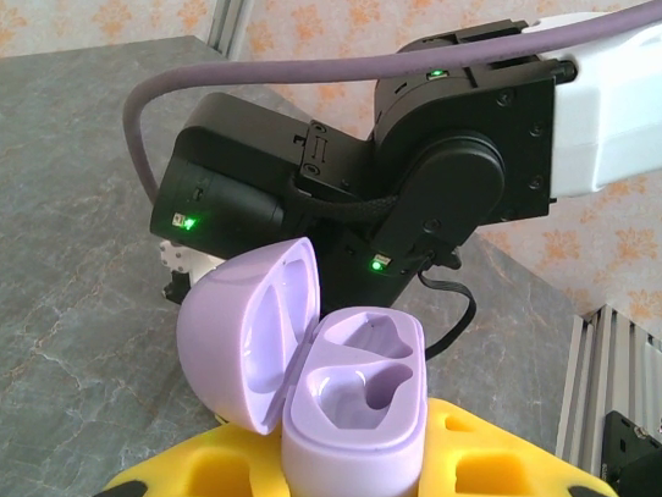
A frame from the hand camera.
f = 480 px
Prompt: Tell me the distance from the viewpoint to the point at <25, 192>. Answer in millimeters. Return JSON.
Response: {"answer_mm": 416}

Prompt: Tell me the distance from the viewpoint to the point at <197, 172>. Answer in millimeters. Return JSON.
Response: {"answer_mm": 200}

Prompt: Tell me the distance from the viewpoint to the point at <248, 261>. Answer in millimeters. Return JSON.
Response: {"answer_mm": 78}

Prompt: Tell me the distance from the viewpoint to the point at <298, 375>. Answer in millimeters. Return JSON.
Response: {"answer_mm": 77}

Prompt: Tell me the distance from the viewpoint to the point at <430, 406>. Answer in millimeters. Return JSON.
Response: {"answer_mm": 83}

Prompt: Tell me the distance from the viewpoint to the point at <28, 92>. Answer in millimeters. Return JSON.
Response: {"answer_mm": 511}

